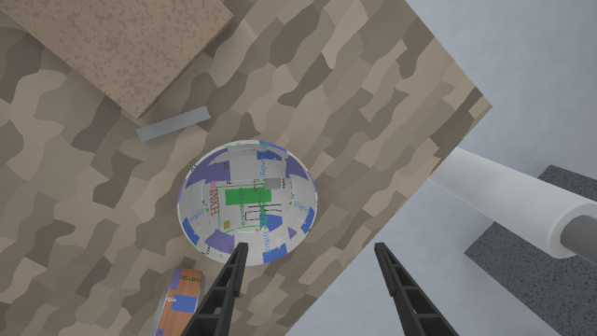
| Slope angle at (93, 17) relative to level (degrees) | 0 |
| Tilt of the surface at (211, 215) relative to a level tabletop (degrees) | 46 |
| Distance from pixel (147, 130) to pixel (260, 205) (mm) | 128 |
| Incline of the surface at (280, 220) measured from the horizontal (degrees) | 48 |
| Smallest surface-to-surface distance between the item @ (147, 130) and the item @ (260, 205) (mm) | 30 |
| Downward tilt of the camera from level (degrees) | 67 |
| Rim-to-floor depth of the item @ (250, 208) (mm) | 42 |
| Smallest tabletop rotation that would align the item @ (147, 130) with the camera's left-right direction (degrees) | 17 |
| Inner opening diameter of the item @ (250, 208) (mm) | 119 |
